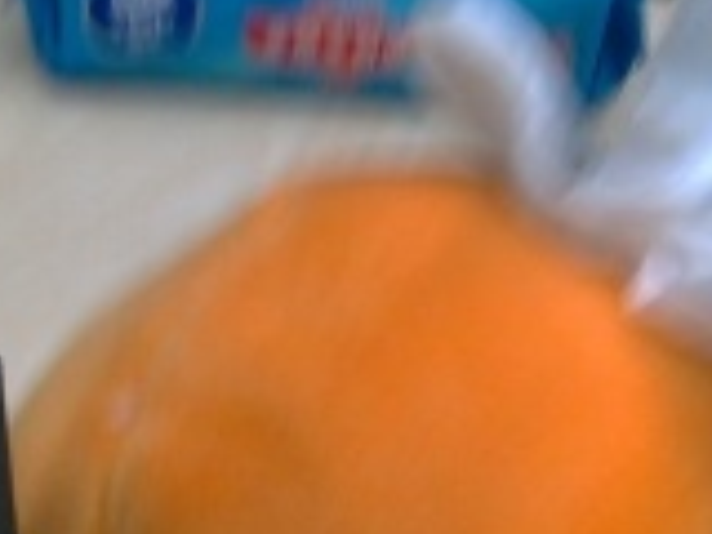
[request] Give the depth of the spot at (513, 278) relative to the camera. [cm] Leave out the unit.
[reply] 10.8
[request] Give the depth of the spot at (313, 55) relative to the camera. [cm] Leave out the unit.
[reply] 31.6
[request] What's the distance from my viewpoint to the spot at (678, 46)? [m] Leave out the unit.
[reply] 0.117
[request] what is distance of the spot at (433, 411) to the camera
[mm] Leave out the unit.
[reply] 99
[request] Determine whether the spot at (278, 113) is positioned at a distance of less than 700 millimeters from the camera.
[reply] yep
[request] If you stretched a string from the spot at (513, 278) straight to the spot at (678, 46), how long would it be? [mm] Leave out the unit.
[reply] 35
